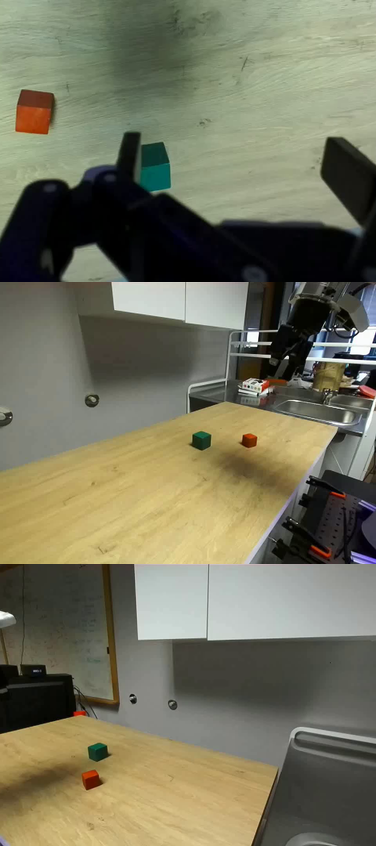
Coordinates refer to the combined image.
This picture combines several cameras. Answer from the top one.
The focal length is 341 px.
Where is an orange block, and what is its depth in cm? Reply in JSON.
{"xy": [34, 112], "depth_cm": 42.0}
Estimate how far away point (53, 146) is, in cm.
47.4
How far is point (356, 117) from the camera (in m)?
0.569
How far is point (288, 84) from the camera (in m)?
0.504
